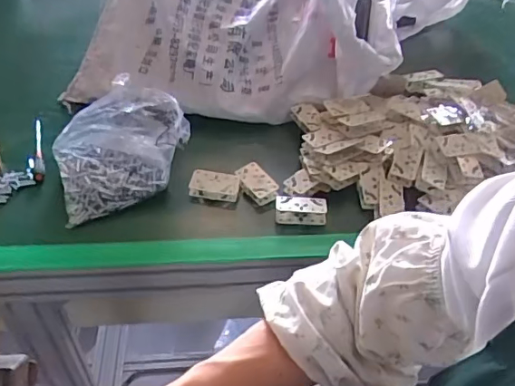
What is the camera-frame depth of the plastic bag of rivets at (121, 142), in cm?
84.9
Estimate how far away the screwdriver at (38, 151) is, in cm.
90.0
